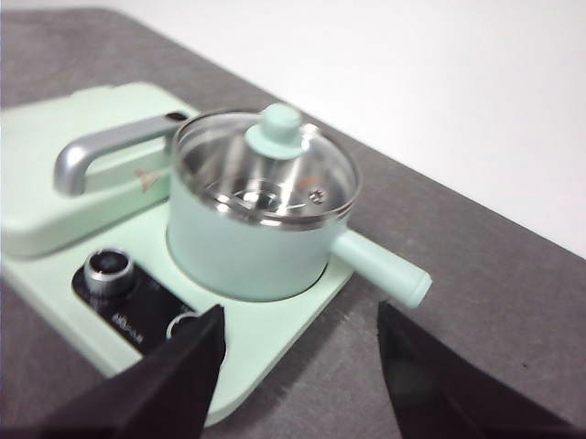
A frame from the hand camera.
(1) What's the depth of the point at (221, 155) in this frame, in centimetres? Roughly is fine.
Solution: I'd estimate 37 centimetres.
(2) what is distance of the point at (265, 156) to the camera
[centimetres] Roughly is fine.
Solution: 35 centimetres, roughly.
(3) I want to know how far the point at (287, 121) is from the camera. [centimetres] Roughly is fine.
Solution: Approximately 31 centimetres.
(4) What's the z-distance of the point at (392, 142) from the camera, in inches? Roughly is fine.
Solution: About 28 inches.
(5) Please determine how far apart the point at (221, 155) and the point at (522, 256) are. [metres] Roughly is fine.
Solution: The distance is about 0.46 metres.
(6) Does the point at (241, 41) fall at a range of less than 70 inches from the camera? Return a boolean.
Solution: true
